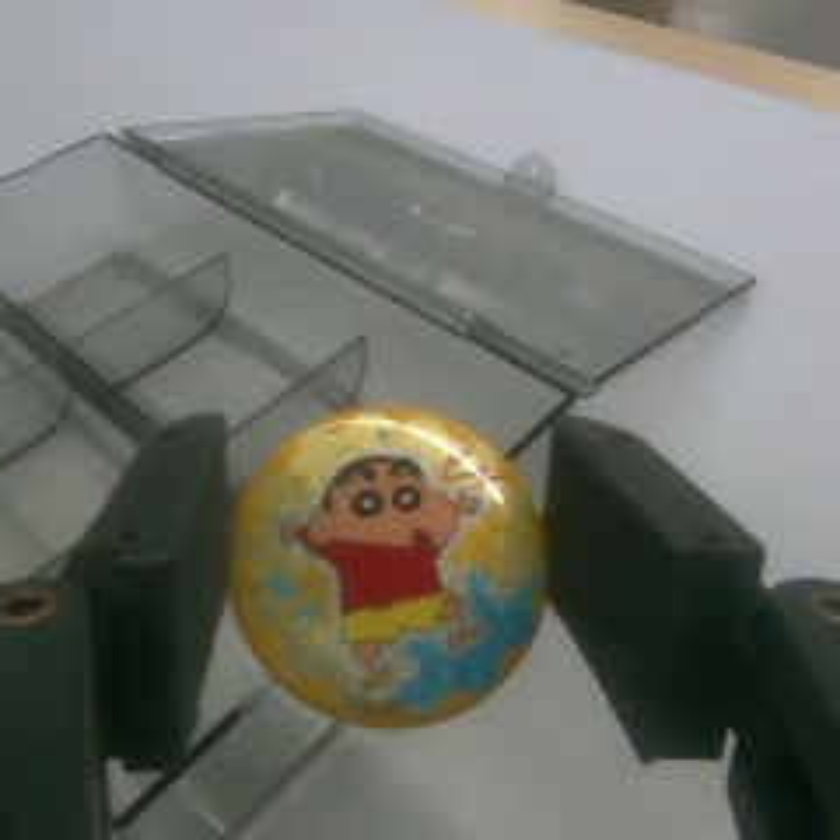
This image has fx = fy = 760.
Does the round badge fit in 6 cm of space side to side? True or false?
true
